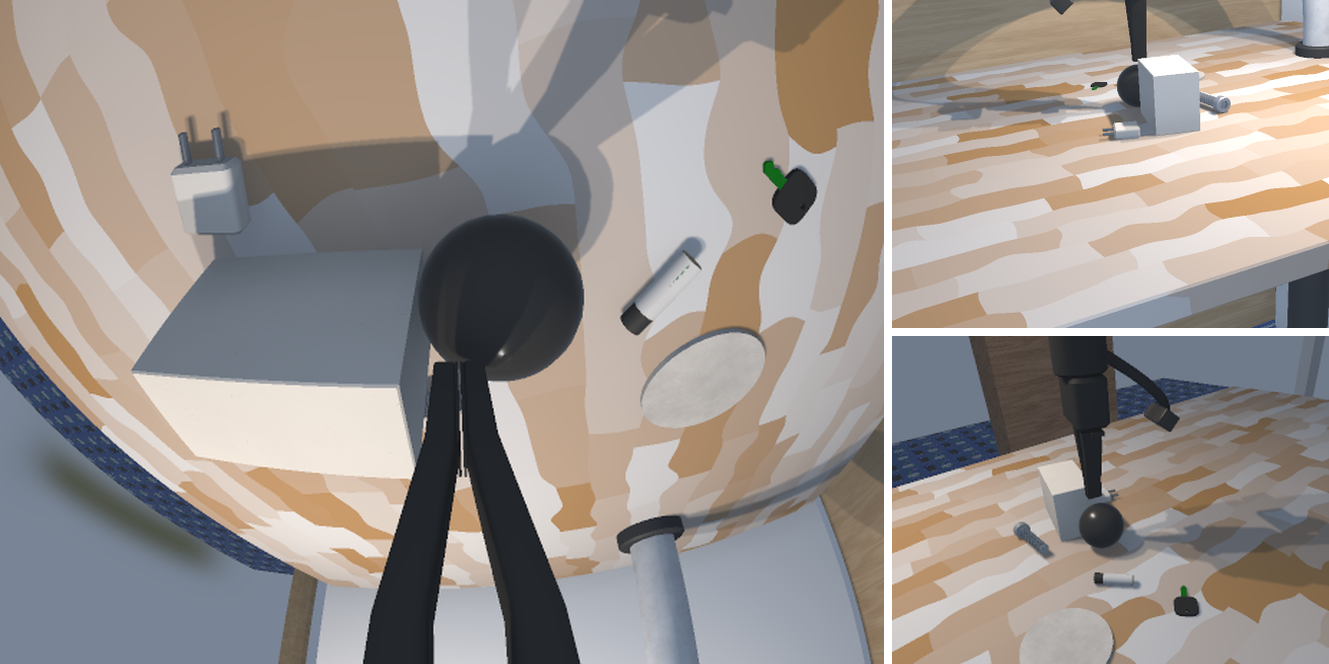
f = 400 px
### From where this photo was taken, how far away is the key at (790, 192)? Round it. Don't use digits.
fourteen centimetres

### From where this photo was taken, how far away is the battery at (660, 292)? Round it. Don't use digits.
eighteen centimetres

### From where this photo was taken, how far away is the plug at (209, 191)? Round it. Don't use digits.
fifteen centimetres

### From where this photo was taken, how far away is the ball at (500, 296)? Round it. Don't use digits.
thirteen centimetres

